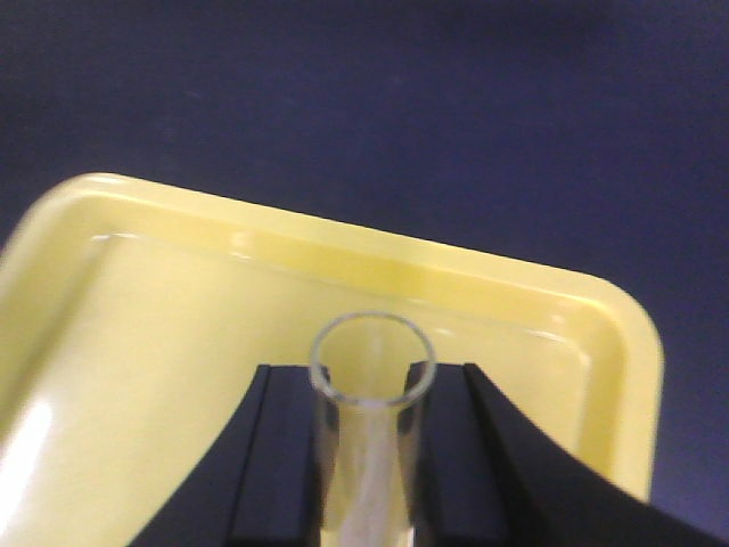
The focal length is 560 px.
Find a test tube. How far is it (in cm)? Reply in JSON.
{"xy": [368, 447], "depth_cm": 10.2}
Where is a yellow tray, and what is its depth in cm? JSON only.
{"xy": [148, 293], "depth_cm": 32.0}
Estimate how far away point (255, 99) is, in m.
0.373
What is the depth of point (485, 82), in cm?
35.5
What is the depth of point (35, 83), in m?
0.406
